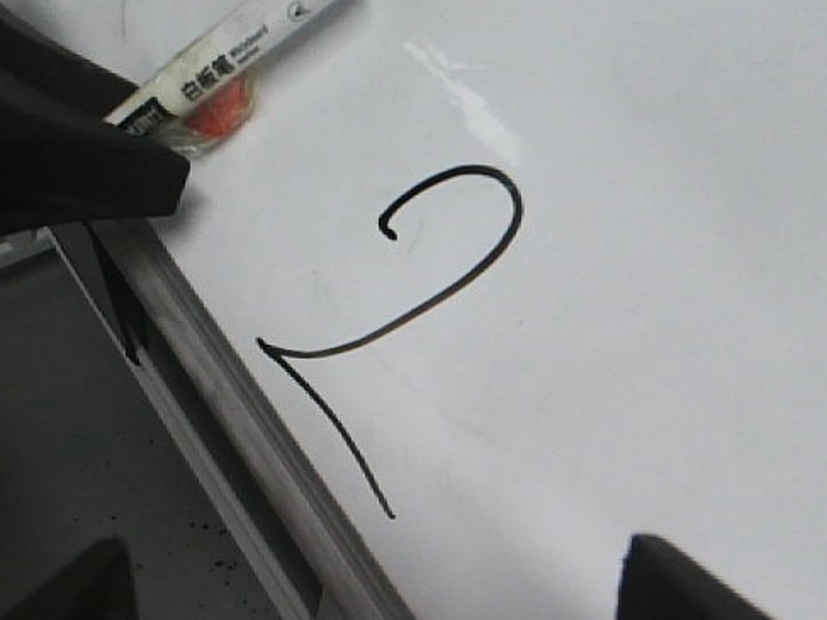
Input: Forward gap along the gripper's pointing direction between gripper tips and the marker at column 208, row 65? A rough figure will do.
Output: 8 in
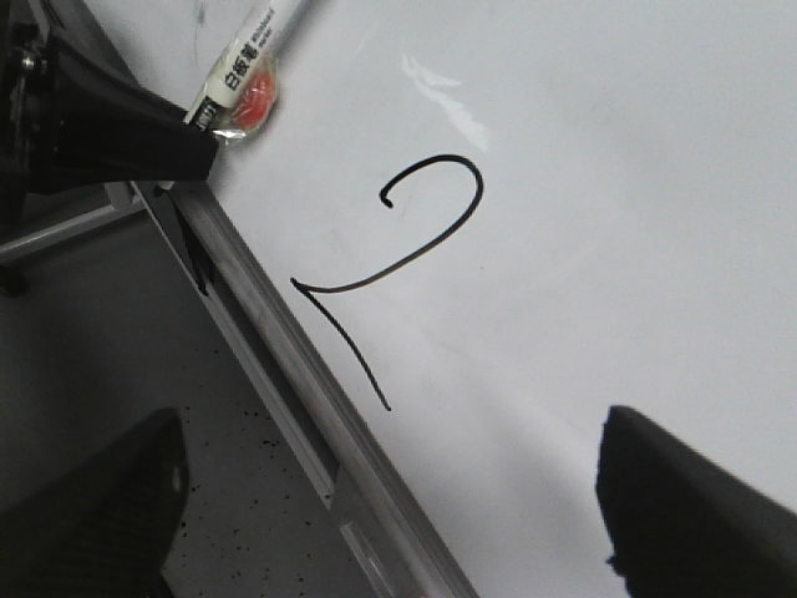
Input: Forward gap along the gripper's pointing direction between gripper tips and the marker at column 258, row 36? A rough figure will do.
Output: 8 in
